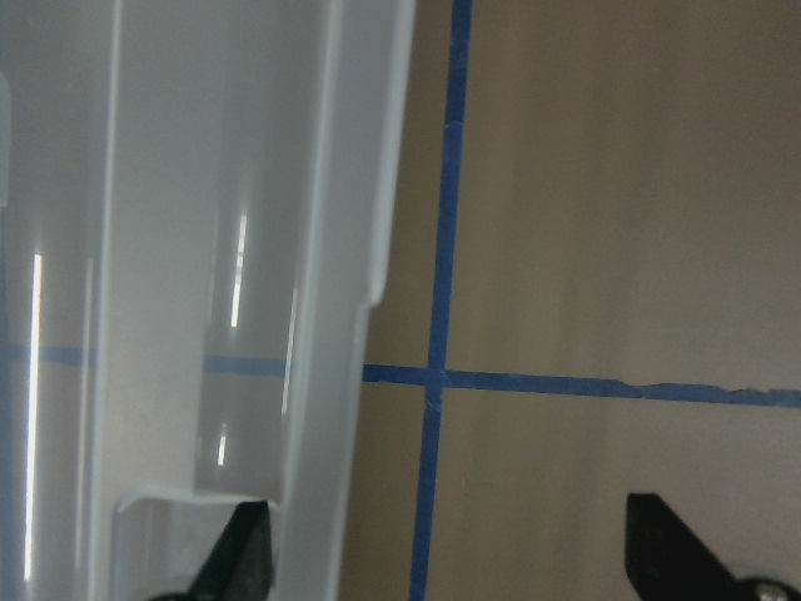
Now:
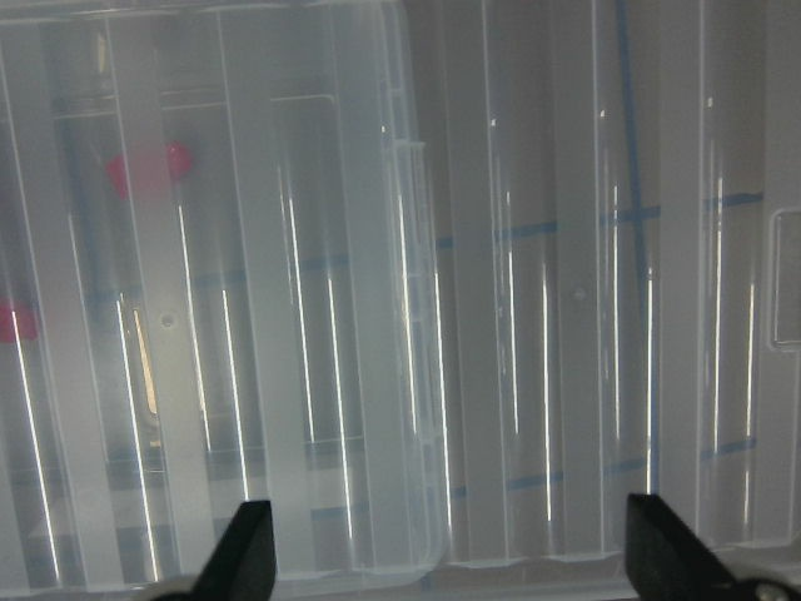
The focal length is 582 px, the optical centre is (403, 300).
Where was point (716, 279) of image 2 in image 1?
out of view
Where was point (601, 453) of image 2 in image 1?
out of view
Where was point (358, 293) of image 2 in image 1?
out of view
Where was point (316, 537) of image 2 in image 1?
out of view
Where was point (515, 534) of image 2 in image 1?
out of view
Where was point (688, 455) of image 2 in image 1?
out of view
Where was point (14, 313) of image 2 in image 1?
out of view
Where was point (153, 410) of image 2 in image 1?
out of view
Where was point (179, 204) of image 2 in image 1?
out of view
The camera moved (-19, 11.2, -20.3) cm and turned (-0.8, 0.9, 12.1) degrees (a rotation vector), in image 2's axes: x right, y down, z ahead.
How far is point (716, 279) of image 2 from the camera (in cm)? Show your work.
In image 1: out of view, so can't triangulate
Estimated depth ~ 34.5 cm
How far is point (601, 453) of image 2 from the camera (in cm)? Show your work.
In image 1: out of view, so can't triangulate
Estimated depth ~ 36.0 cm
